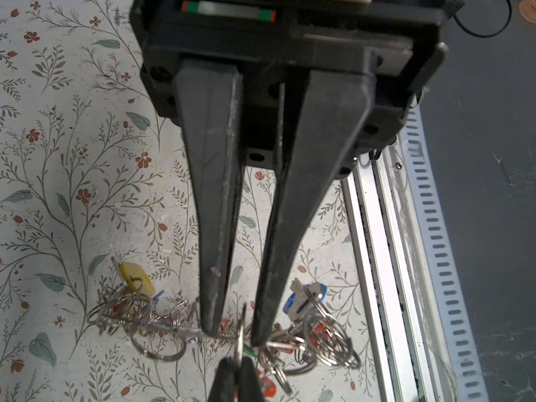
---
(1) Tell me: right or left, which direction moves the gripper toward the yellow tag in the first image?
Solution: Left
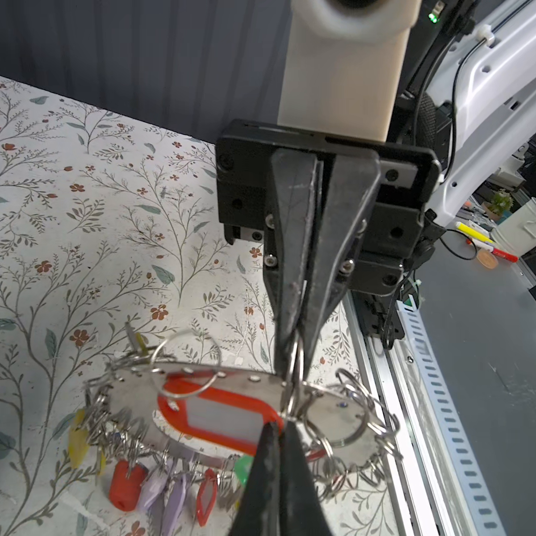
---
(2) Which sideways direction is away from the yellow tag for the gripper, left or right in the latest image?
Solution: Right
